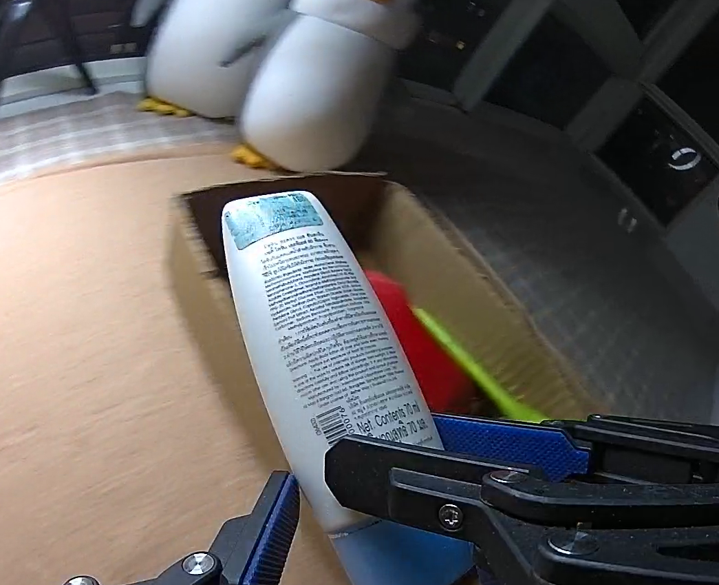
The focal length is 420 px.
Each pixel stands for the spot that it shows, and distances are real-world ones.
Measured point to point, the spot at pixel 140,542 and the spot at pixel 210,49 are 39.5 centimeters apart.
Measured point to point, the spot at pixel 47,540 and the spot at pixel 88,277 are 15.9 centimeters apart.
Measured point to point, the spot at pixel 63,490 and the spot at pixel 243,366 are 11.1 centimeters apart.
